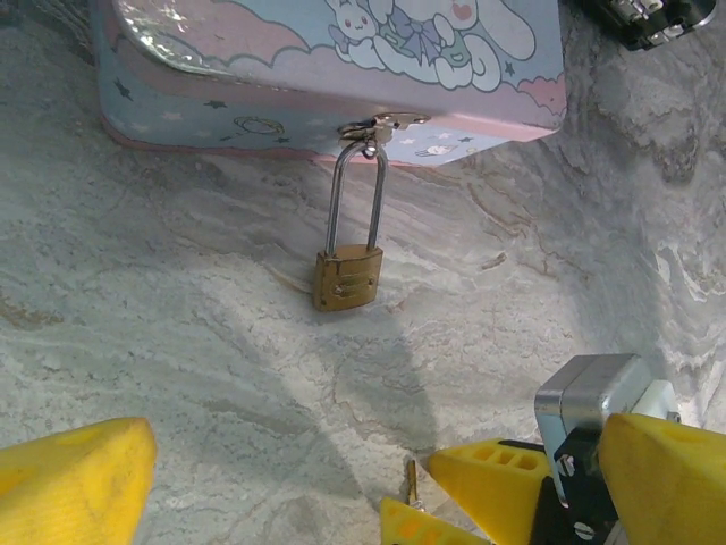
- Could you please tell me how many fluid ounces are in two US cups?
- 16 fluid ounces
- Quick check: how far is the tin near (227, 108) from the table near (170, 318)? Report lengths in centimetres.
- Approximately 8.1 centimetres.
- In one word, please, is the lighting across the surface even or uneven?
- Uneven
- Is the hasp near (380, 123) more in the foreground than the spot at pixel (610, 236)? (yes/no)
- yes
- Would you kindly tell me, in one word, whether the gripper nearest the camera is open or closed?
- Open
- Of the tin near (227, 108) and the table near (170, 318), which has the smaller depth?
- The tin is nearer.
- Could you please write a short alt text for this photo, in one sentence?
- A pastel cartoon-decorated box with a padlock on its latch sits on a marbled surface, with yellow gripper fingers in view.
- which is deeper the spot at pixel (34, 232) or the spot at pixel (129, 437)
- The more distant is the spot at pixel (34, 232).
